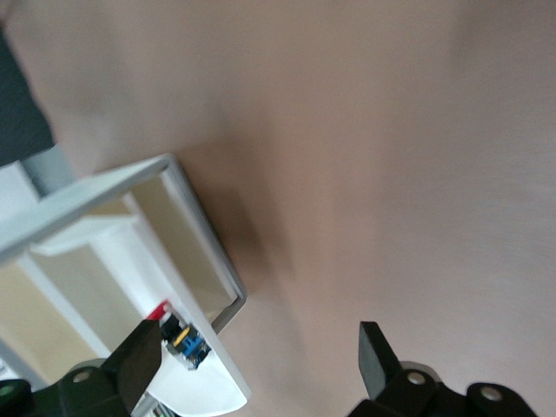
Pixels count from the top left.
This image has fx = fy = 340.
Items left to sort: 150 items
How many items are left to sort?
There are 150 items left to sort.
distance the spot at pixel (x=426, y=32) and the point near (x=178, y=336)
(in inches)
14.1 in
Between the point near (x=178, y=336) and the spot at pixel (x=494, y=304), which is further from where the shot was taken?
The point near (x=178, y=336)
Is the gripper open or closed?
The gripper is open.
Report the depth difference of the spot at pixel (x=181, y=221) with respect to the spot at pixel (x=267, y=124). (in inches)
6.8 in
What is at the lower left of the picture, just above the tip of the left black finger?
It is a small item coloured red, black, blue and yellow.
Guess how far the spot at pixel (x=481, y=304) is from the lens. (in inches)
12.2 in
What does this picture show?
A tilted view from a gripper shows its two black fingers, a pale open box-like unit with a small colourful item at its edge, and a plain pinkish-beige surface.
